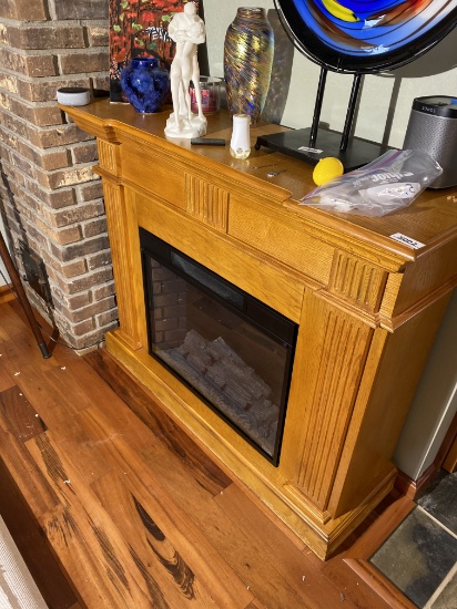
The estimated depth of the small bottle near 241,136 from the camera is 51.8 in.
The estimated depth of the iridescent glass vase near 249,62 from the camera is 55.0 in.
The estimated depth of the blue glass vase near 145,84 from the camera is 60.1 in.
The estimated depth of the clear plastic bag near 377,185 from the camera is 46.1 in.
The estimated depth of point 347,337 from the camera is 49.0 in.
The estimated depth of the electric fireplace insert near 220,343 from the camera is 70.8 in.
